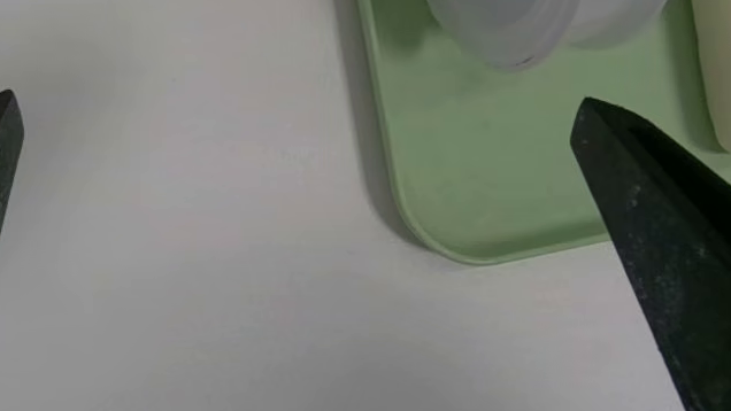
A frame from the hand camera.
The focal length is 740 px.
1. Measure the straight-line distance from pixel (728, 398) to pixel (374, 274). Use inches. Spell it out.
Eight inches
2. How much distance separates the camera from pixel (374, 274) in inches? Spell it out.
Eleven inches
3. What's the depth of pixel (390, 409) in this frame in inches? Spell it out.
Eleven inches
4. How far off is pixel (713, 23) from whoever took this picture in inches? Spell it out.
Twelve inches
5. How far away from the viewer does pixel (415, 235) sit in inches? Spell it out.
Eleven inches
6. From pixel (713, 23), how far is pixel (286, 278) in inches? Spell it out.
Eight inches
